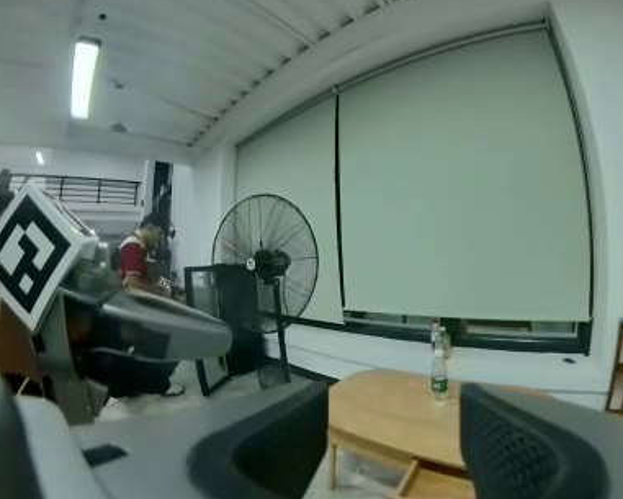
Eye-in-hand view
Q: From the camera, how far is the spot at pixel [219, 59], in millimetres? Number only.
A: 2205
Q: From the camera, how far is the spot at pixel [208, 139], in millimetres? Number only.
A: 3562
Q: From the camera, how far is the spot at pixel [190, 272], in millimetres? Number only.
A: 2053
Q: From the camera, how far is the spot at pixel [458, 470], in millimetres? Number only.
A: 545
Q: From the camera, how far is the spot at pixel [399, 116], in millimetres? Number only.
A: 1676
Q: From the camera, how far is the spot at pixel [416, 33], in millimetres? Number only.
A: 1371
